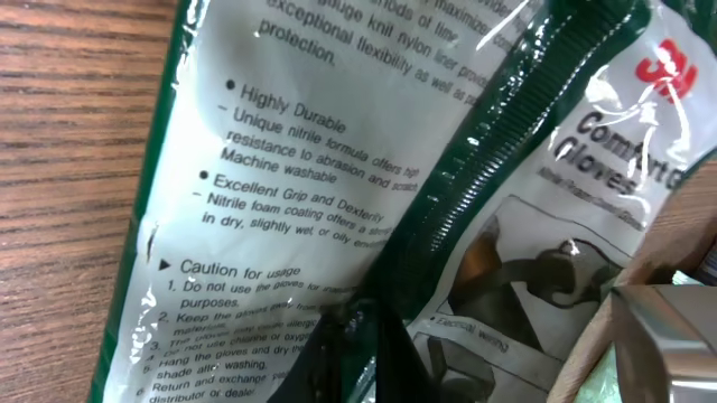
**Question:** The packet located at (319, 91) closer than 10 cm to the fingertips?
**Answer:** Yep

